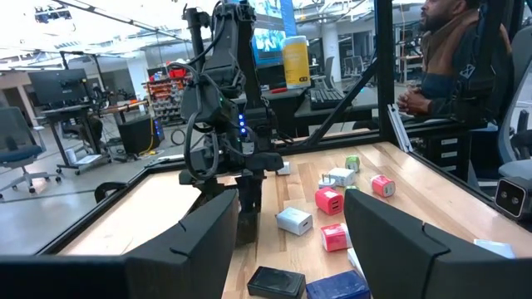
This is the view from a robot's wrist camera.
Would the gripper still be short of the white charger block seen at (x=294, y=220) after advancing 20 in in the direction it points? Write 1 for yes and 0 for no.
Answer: 0
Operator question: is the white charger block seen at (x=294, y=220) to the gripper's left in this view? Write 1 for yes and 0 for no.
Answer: 0
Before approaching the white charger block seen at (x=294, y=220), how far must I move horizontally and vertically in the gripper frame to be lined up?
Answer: right by 1.2 in and down by 7.4 in
